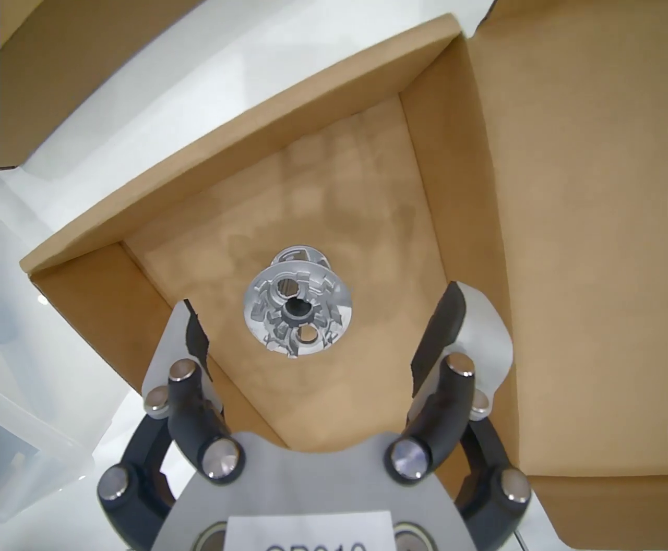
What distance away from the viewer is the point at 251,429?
0.224 m

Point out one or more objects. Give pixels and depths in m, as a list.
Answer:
- silver cast-metal flanged hub (297, 313): 0.124 m
- open brown cardboard box (365, 172): 0.154 m

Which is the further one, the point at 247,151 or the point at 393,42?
the point at 247,151

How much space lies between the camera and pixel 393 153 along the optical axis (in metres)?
0.149

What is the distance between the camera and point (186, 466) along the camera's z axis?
0.919ft

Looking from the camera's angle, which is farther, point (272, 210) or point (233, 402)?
point (233, 402)

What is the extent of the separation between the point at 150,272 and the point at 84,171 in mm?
77

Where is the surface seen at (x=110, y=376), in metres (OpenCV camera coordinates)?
(-0.204, 0.093, 0.223)

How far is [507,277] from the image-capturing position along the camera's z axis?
0.360ft

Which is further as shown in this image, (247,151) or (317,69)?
(317,69)

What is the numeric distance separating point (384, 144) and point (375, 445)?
15.0 centimetres

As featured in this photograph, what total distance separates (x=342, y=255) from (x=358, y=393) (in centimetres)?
13.5

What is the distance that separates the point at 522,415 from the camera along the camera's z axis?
5.89 inches

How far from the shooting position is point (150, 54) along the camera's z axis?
0.404ft

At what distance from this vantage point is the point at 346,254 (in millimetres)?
177

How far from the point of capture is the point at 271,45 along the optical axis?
4.97 inches

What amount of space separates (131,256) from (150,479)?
154 mm

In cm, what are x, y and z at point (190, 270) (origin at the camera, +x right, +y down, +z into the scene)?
(-10.0, -0.4, 17.7)
